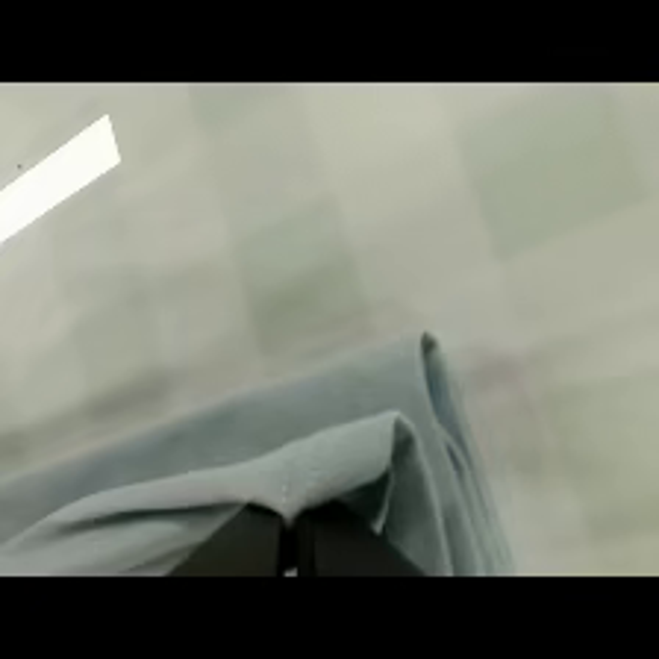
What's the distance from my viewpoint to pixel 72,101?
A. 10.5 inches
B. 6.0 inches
A
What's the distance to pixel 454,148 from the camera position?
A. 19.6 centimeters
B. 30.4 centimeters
A
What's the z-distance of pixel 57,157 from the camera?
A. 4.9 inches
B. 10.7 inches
B
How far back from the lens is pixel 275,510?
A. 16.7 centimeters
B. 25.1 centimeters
A
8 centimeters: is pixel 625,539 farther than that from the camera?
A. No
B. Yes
B
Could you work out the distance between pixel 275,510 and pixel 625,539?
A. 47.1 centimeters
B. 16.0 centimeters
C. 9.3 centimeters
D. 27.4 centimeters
C
